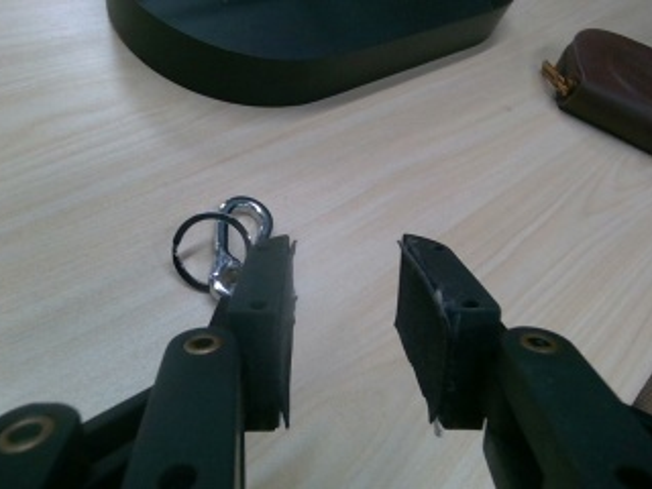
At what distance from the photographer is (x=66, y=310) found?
14.7cm

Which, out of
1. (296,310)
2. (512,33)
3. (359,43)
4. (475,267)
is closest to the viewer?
(296,310)

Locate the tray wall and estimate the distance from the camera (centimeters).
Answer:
(300,70), 21.1 centimeters

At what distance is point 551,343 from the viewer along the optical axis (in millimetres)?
73

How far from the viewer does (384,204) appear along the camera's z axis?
0.702ft

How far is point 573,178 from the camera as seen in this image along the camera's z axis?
0.886 ft

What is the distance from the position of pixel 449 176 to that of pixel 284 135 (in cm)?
9.0

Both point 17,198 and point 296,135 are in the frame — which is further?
point 296,135

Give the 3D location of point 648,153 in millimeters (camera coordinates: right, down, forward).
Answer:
(218, -61, 309)

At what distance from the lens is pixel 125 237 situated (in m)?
0.166

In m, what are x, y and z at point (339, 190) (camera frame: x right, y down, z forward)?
(0.006, -0.026, 0.210)

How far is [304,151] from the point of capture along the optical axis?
21.6cm

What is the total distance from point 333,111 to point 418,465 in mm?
172

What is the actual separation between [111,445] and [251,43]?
0.229 m

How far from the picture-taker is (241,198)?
0.188m

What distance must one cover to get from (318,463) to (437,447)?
1.78 inches

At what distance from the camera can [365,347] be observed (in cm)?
17.3

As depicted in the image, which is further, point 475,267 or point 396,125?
point 396,125
